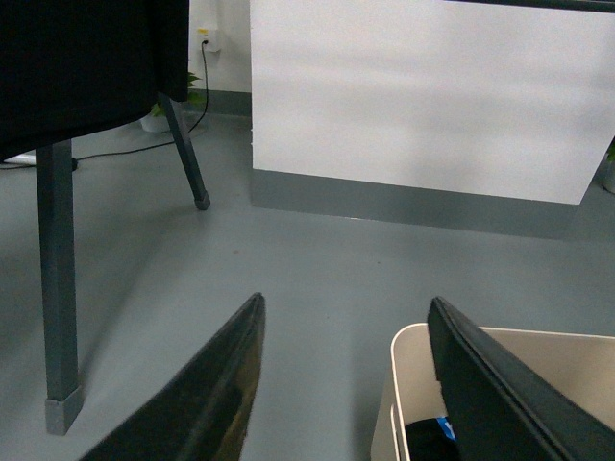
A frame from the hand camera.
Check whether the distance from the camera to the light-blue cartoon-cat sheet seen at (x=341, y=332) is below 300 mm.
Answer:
This photo doesn't show any light-blue cartoon-cat sheet.
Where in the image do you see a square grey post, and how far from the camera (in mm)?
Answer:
(x=57, y=279), 530 mm
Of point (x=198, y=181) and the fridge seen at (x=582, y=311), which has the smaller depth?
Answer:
I don't see the fridge anywhere in the frame.
